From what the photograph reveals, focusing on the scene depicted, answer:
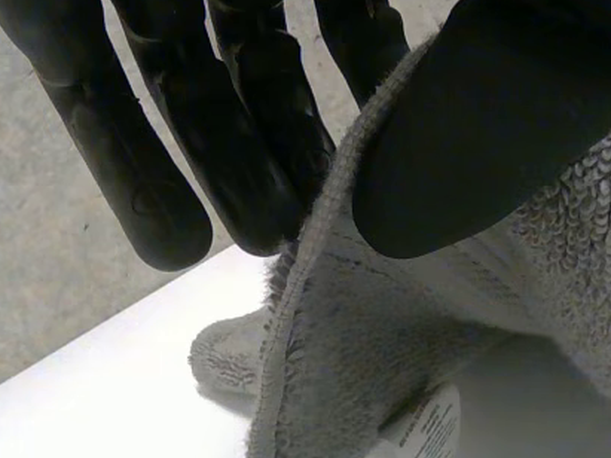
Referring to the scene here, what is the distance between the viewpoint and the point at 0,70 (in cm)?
59.9

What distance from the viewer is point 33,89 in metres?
0.61

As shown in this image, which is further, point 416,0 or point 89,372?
point 416,0

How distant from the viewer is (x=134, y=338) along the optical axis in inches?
21.51

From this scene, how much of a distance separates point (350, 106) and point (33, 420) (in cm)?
49.9

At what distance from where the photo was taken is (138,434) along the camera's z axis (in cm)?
36.6

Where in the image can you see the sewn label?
[427,439]

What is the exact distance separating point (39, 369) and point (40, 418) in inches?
5.77

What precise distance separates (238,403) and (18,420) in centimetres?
25.8

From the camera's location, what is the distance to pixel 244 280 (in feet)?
1.81

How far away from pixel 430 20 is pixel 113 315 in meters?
0.55

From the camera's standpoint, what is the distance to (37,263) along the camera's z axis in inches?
24.67

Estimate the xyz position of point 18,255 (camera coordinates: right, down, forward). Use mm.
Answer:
(-299, 28, 619)

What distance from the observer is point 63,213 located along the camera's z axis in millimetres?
632

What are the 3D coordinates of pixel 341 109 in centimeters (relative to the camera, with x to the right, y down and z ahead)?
(4.6, -15.0, 74.3)

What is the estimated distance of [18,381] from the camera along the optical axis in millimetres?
601
